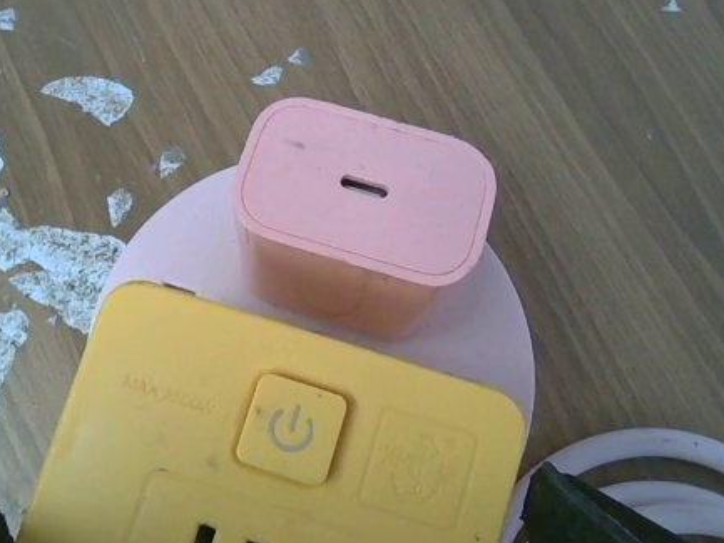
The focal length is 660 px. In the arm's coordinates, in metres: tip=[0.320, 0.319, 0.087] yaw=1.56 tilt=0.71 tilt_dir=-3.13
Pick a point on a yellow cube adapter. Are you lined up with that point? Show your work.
Yellow cube adapter: pixel (271, 500)
Where the gripper would land if lowered straight down: (268, 514)
Gap right in the picture: about 0.001 m
Gap up in the picture: about 0.003 m
Picture right, in the arm's axes = (cos(yaw), sin(yaw)) = (cos(1.56), sin(1.56)) = (0.011, 1.000)
Picture up, in the arm's axes = (-sin(yaw), cos(yaw)) = (-1.000, 0.011)
Move = gap right * picture right + gap up * picture up = 0.001 * (0.011, 1.000) + 0.003 * (-1.000, 0.011) = (-0.003, 0.001) m
Goal = tip + move = (0.320, 0.319) + (-0.003, 0.001) = (0.317, 0.320) m
Length of the move = sqrt((-0.003)^2 + 0.001^2) = 0.003 m
Lined up (within 0.02 m)? 0.003 < 0.02, so yes
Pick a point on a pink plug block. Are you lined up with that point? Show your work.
Pink plug block: pixel (365, 211)
Where the gripper would land if lowered straight down: (268, 514)
Gap right in the picture: about 0.016 m
Gap up in the picture: about 0.047 m
Picture right, in the arm's axes = (cos(yaw), sin(yaw)) = (cos(1.56), sin(1.56)) = (0.011, 1.000)
Picture up, in the arm's axes = (-sin(yaw), cos(yaw)) = (-1.000, 0.011)
Move = gap right * picture right + gap up * picture up = 0.016 * (0.011, 1.000) + 0.047 * (-1.000, 0.011) = (-0.047, 0.017) m
Goal = tip + move = (0.320, 0.319) + (-0.047, 0.017) = (0.273, 0.336) m
Length of the move = sqrt((-0.047)^2 + 0.017^2) = 0.050 m
Lined up (within 0.02 m)? 0.050 >= 0.02, so no
